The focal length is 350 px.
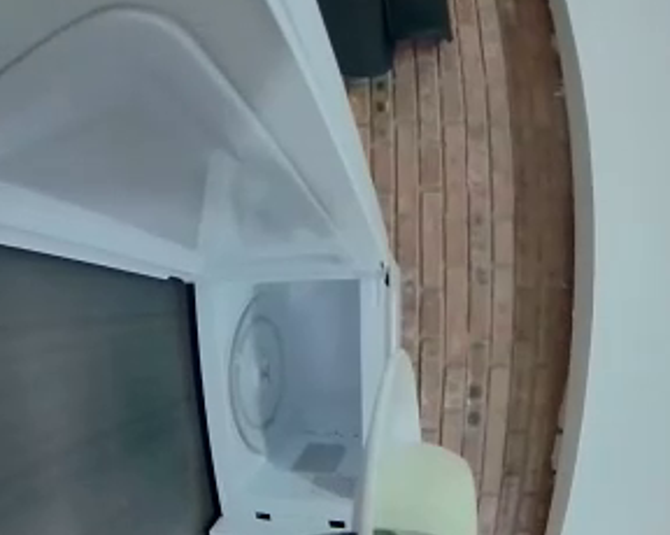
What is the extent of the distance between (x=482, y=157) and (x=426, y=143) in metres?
0.145

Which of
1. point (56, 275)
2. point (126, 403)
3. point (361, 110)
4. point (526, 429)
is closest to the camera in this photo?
point (56, 275)

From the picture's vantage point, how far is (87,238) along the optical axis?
0.239m

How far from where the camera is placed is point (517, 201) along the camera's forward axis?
843mm

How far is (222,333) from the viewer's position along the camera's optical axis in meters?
0.420

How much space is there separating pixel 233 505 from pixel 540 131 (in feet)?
3.485

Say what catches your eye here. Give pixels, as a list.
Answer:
- dish [429,494]

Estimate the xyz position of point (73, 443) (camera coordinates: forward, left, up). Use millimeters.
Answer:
(233, 223, -130)

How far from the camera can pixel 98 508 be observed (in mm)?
234

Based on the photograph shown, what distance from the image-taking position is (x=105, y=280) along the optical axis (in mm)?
306

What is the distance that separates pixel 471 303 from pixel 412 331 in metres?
0.163

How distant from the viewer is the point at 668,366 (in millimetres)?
594

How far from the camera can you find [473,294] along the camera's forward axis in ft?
2.762

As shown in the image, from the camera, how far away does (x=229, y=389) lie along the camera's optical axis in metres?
0.409

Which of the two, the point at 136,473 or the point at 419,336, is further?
the point at 419,336

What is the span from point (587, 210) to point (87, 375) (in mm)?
923

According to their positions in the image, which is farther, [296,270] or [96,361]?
[296,270]

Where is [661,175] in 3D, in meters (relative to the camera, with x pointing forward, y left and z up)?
(0.647, -0.739, 0.267)
